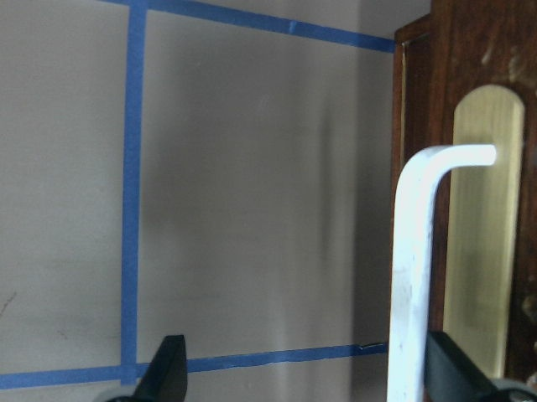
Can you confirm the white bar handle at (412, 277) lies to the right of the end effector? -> yep
